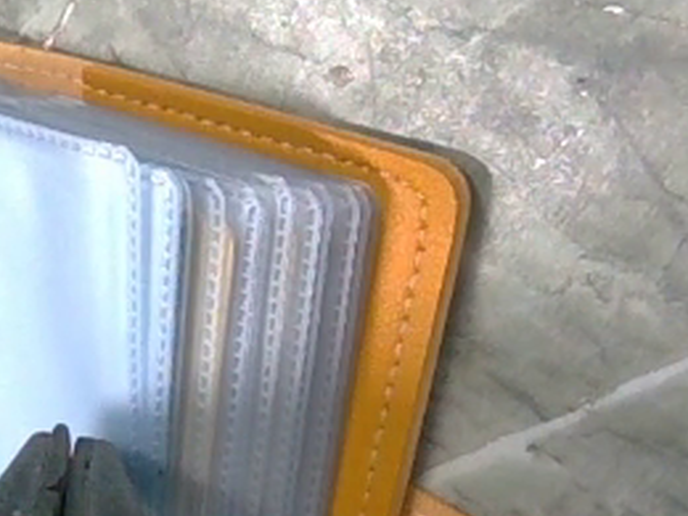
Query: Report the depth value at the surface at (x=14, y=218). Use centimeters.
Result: Roughly 14.6 centimeters.
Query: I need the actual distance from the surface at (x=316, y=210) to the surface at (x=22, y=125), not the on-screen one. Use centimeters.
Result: Just about 4.1 centimeters.
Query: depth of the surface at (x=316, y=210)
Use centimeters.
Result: Roughly 13.3 centimeters.
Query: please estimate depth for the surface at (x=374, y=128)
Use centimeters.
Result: It's 14.0 centimeters away.
